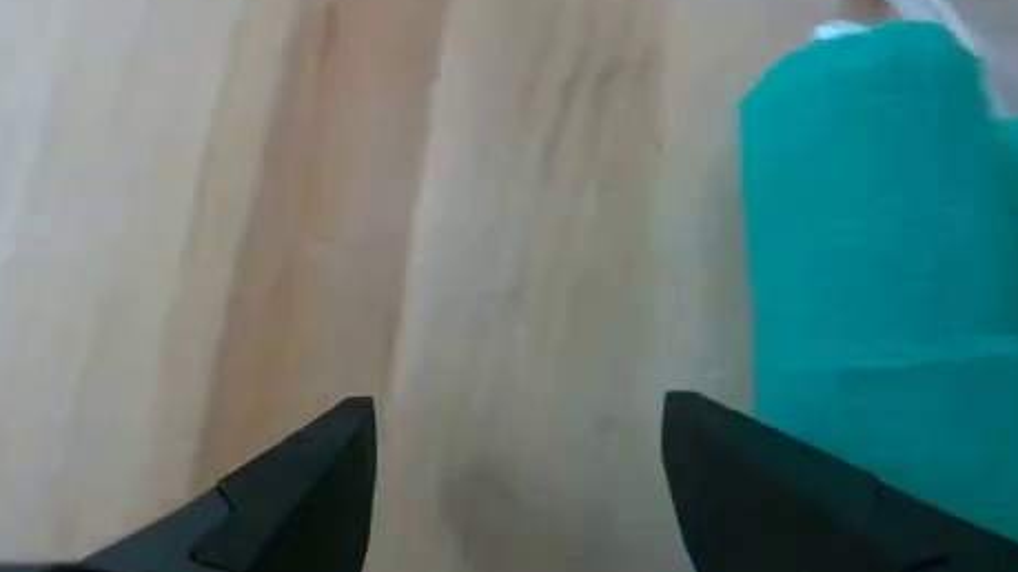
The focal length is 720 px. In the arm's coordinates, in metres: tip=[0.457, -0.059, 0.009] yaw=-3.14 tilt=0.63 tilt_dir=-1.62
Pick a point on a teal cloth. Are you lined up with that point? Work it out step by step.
Teal cloth: at (952, 242)
Spot straight below the gripper: (500, 436)
Offset right in the image ≈ 0.066 m
Offset up in the image ≈ 0.026 m
Image right, in the arm's axes = (cos(yaw), sin(yaw)) = (cos(-3.14), sin(-3.14)) = (-1.000, -0.002)
Image up, in the arm's axes = (-sin(yaw), cos(yaw)) = (0.002, -1.000)
Move = offset right · image right + offset up · image up = 0.066 · (-1.000, -0.002) + 0.026 · (0.002, -1.000) = (-0.066, -0.026) m
Goal = tip + move = (0.457, -0.059) + (-0.066, -0.026) = (0.391, -0.085) m
Distance to move = √((-0.066)² + (-0.026)²) = 0.071 m
Lined up (within 0.02 m)? 0.071 ≥ 0.02, so no
